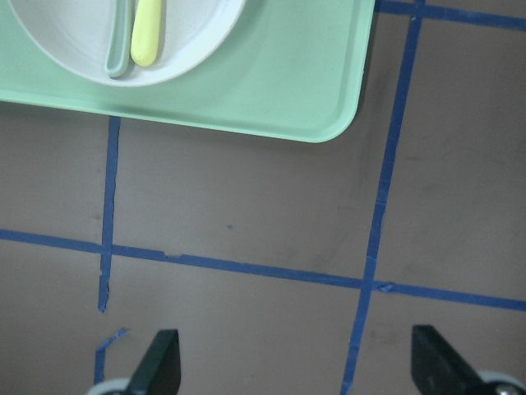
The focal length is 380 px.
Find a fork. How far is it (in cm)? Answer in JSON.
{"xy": [149, 34], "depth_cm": 30.4}
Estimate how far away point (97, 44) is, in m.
0.316
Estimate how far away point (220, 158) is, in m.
0.336
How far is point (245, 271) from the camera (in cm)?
35.4
